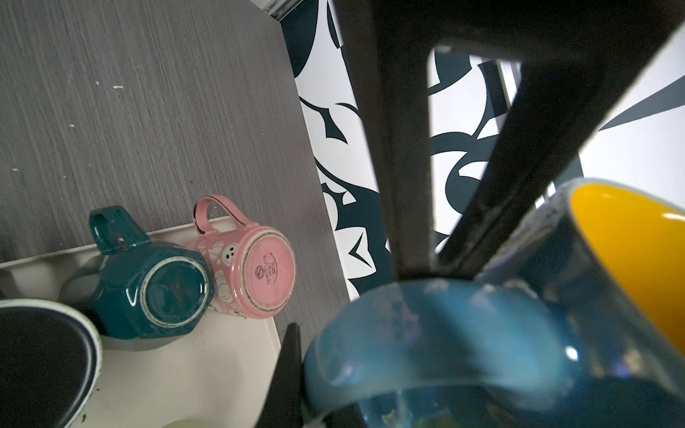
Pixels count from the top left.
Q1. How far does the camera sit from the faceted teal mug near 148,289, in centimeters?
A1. 16.2 cm

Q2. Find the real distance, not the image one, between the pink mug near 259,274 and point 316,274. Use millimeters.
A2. 277 mm

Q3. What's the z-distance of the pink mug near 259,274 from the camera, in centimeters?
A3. 23.8 cm

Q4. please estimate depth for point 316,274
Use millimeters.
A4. 504 mm

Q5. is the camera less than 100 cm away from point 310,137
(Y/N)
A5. Y

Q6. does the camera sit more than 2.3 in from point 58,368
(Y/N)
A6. Y

